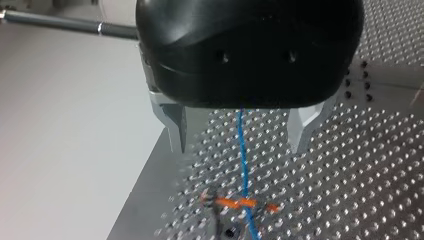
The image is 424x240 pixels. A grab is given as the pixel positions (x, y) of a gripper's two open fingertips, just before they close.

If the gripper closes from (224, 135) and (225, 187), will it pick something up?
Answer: No

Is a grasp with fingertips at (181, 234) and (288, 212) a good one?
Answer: Yes

